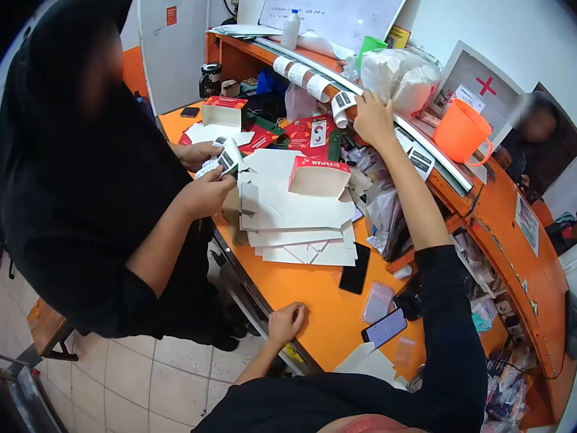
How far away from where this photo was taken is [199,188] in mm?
400

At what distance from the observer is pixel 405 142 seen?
40.7 centimetres

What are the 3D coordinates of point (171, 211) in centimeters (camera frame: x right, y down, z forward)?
(-21.8, -1.1, 37.2)

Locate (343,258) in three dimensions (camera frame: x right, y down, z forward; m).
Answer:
(0.165, 0.128, 0.650)

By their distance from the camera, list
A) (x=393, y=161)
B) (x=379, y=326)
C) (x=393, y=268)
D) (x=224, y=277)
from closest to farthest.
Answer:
(x=393, y=161)
(x=379, y=326)
(x=393, y=268)
(x=224, y=277)

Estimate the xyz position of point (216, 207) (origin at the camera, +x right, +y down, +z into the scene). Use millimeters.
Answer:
(-143, -18, 429)

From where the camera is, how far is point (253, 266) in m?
0.63

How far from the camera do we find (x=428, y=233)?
0.29m

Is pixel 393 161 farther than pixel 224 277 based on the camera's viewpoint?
No

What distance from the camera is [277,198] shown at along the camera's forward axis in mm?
701

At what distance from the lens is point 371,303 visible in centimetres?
60.4

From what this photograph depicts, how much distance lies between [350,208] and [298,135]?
40.4 centimetres

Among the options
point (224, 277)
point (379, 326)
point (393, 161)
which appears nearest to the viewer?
point (393, 161)

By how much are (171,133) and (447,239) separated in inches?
43.57

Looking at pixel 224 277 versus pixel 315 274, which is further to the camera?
pixel 224 277

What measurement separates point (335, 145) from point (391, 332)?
690 mm

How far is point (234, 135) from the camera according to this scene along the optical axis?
84.0cm

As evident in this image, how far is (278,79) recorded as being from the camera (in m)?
1.04

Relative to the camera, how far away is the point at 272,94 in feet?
3.43

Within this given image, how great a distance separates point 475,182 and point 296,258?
0.53 meters

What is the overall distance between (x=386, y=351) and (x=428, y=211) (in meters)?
0.48

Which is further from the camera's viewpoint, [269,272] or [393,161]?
[269,272]

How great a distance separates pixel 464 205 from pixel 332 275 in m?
0.42
